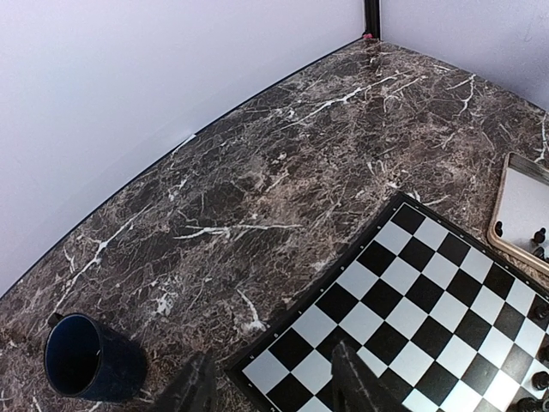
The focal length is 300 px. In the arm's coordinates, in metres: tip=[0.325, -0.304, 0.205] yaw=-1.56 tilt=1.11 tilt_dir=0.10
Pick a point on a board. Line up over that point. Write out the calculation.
Board: pixel (433, 311)
Where the gripper would land: (310, 389)
Error right in the image ≈ 0.125 m
Error up in the image ≈ 0.057 m
Image right, in the arm's axes = (cos(yaw), sin(yaw)) = (cos(-1.56), sin(-1.56)) = (0.011, -1.000)
Image up, in the arm's axes = (-sin(yaw), cos(yaw)) = (1.000, 0.011)
Move = error right * image right + error up * image up = 0.125 * (0.011, -1.000) + 0.057 * (1.000, 0.011) = (0.058, -0.124) m
Target = tip + move = (0.325, -0.304) + (0.058, -0.124) = (0.383, -0.428) m
Length of the move = sqrt(0.058^2 + (-0.124)^2) = 0.137 m
Lined up already (within 0.02 m)? 0.137 >= 0.02, so no
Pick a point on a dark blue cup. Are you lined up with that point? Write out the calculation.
Dark blue cup: pixel (75, 368)
Where the gripper would land: (310, 389)
Error right in the image ≈ -0.260 m
Error up in the image ≈ 0.001 m
Image right, in the arm's axes = (cos(yaw), sin(yaw)) = (cos(-1.56), sin(-1.56)) = (0.011, -1.000)
Image up, in the arm's axes = (-sin(yaw), cos(yaw)) = (1.000, 0.011)
Move = error right * image right + error up * image up = -0.260 * (0.011, -1.000) + 0.001 * (1.000, 0.011) = (-0.002, 0.260) m
Target = tip + move = (0.325, -0.304) + (-0.002, 0.260) = (0.323, -0.044) m
Length of the move = sqrt((-0.002)^2 + 0.260^2) = 0.260 m
Lined up (within 0.02 m)? 0.260 >= 0.02, so no
